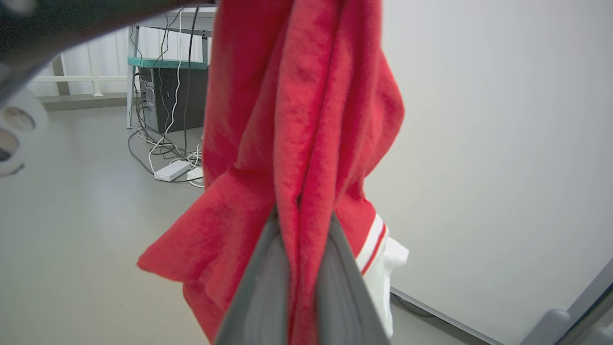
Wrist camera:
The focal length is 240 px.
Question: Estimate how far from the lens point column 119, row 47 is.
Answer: It's about 221.0 cm away.

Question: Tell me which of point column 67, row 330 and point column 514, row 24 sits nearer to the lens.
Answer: Point column 514, row 24 is the nearer one.

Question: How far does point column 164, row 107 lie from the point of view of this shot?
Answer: Estimated at 160.6 cm.

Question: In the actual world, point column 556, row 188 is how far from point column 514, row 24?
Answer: Roughly 31.1 cm.

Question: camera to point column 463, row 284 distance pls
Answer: That's 55.6 cm.

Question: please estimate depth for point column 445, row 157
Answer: It's roughly 50.4 cm from the lens.

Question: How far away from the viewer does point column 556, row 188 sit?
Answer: Roughly 41.5 cm.

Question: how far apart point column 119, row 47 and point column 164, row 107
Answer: About 128.9 cm apart.

